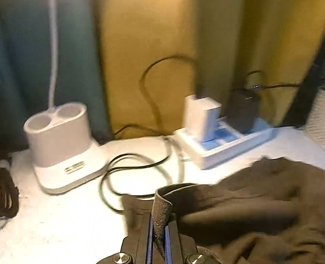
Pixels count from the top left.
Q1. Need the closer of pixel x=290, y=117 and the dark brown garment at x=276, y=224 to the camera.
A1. the dark brown garment at x=276, y=224

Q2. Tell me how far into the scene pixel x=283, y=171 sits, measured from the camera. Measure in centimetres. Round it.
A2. approximately 23 centimetres

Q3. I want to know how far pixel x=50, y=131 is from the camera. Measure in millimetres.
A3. approximately 221 millimetres

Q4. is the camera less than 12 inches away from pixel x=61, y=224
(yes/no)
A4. yes

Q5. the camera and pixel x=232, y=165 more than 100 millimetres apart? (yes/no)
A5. yes

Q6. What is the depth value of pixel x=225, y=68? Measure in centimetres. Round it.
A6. approximately 31 centimetres

